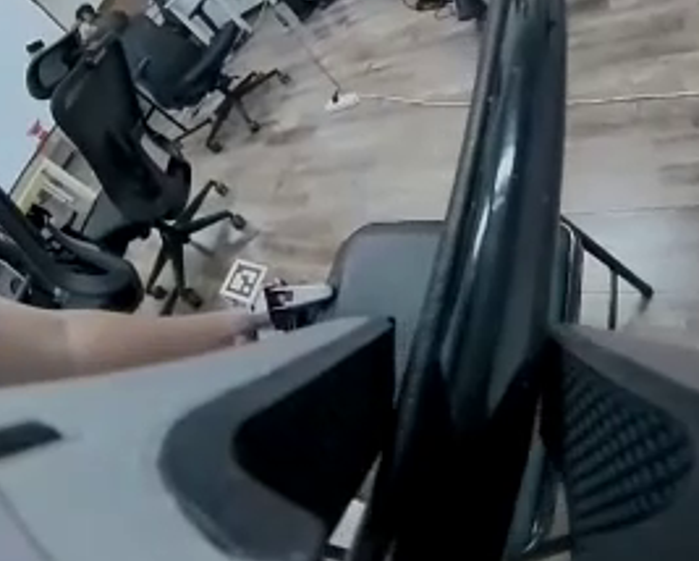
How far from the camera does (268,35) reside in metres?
3.059

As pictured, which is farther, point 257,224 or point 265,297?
point 257,224

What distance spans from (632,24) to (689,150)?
0.545 metres

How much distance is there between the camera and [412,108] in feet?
4.587

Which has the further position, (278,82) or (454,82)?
(278,82)

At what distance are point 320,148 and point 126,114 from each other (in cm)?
80.4

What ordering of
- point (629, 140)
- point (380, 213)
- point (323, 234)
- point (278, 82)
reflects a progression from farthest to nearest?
point (278, 82), point (323, 234), point (380, 213), point (629, 140)

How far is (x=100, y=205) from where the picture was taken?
1.782 meters

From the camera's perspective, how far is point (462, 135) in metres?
1.179

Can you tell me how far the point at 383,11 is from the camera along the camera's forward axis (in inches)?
75.75

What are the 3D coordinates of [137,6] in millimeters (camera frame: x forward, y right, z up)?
(4149, -2929, 3121)

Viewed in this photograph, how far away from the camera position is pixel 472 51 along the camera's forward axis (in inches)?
51.02

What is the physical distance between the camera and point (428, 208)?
1168 mm

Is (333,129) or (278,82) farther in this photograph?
(278,82)

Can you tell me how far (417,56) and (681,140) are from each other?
3.932 feet

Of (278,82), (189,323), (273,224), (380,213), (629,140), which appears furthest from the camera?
(278,82)

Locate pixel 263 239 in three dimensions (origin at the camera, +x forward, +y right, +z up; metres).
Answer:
(1.694, -0.356, 0.158)

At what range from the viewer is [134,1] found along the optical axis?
4090 millimetres

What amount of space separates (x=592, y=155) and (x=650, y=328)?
0.464m

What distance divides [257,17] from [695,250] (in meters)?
4.412

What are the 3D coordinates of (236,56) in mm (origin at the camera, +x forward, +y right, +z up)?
(3345, -1154, 1974)

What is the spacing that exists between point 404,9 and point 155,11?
13.337ft

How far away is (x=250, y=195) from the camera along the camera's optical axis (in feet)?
6.335
